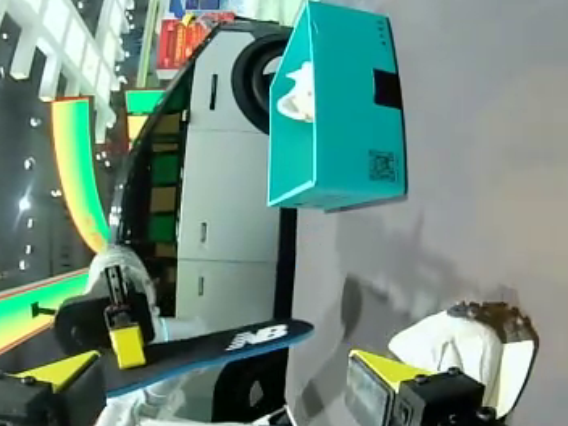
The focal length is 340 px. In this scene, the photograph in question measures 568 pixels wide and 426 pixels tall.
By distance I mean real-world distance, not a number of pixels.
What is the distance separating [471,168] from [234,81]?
2.71 m

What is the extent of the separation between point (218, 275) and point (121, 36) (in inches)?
259.14

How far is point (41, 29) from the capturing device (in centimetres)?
498.4

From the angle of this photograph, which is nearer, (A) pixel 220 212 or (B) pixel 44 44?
(A) pixel 220 212

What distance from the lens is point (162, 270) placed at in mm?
2686

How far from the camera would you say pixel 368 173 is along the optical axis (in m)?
0.45

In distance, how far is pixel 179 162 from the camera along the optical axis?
2.73 metres

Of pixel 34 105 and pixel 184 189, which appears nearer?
pixel 184 189

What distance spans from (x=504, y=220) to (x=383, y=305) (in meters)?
0.27

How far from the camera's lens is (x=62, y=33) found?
561.6cm

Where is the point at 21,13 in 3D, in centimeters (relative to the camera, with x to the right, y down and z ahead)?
(-488.1, -415.5, 441.1)

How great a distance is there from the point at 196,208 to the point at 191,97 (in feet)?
3.08

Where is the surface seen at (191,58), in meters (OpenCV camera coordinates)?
(-0.765, -1.373, 2.724)

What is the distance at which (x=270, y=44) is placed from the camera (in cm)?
283.0

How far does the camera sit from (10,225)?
16.443 feet

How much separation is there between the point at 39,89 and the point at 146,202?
5.34 metres

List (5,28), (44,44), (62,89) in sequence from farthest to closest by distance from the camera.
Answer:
(62,89) > (44,44) > (5,28)

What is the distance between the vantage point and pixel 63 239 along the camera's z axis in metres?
6.07

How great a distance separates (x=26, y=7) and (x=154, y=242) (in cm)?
613.0

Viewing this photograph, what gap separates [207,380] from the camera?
2480 mm

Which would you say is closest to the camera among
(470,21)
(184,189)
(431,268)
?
(470,21)

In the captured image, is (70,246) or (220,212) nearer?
(220,212)

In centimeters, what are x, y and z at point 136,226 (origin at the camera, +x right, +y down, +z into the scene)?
(-121.2, 10.4, 263.9)
